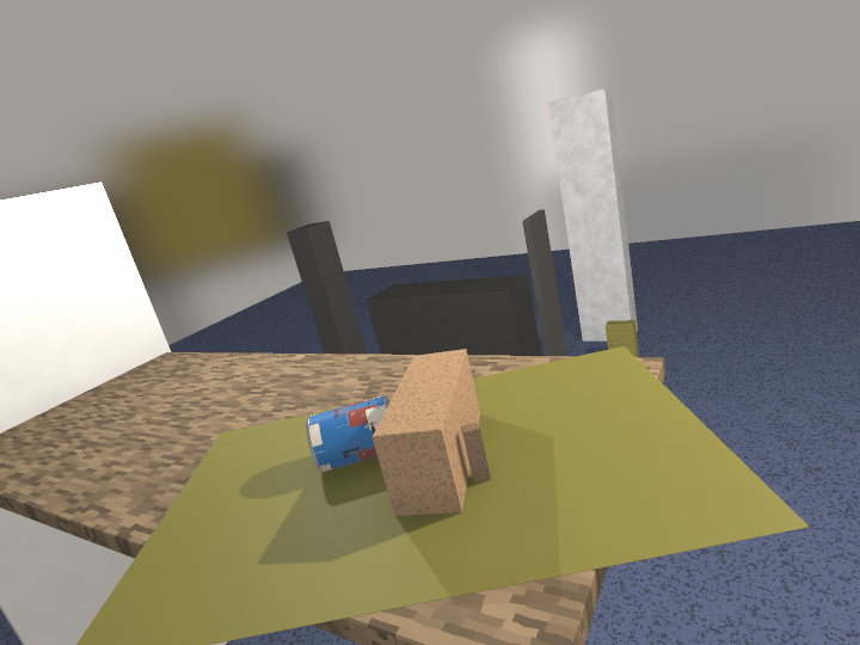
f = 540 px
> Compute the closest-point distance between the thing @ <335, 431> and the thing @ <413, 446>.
0.7 inches.
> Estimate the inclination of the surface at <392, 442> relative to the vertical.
0 degrees.
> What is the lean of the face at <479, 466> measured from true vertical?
0 degrees.
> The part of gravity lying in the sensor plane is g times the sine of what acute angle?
72 degrees.
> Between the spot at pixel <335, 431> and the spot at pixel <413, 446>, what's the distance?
6.3 inches.
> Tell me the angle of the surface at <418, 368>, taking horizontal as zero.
0 degrees.
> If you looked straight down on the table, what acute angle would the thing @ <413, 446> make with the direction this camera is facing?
15 degrees.
